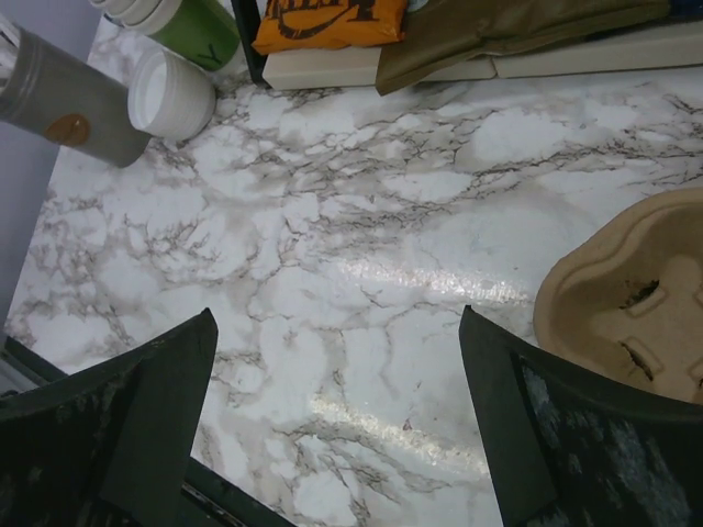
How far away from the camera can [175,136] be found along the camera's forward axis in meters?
0.50

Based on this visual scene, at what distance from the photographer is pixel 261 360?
0.40 m

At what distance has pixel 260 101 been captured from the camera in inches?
18.41

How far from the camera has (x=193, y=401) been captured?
0.417ft

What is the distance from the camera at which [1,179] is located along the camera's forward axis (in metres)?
0.66

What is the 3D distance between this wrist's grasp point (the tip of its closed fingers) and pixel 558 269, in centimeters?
11.4

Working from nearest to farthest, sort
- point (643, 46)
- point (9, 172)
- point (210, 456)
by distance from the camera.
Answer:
point (643, 46), point (210, 456), point (9, 172)

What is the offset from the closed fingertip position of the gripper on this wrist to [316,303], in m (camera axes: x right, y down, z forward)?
(-0.027, 0.013, 0.228)

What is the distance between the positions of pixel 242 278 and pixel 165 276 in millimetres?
123

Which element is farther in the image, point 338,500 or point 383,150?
point 383,150

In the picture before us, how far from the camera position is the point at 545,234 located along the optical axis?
29.2 centimetres

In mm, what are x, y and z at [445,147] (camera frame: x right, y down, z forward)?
(72, -94, 343)

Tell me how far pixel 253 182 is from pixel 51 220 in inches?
16.87

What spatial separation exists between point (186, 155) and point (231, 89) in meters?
0.10

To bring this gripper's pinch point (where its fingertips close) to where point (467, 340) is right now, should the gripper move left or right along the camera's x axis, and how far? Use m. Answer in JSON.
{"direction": "right", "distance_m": 0.043}

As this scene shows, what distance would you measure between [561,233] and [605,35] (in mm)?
124

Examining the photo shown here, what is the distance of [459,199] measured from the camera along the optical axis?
0.33 metres

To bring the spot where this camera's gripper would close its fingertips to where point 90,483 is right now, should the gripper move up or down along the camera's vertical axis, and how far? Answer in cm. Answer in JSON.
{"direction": "down", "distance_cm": 2.0}

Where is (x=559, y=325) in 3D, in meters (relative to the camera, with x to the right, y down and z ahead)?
(0.096, 0.028, 0.200)

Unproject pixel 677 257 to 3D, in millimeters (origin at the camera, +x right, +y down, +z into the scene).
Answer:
(155, -4, 205)

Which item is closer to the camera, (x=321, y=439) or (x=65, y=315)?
(x=321, y=439)

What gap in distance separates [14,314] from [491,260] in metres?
0.73

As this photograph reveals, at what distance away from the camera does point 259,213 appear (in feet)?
1.43

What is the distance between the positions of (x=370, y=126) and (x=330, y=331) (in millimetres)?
184

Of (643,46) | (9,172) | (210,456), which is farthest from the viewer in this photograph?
(9,172)

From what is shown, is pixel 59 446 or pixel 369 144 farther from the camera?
pixel 369 144

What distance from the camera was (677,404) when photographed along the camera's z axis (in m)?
0.07
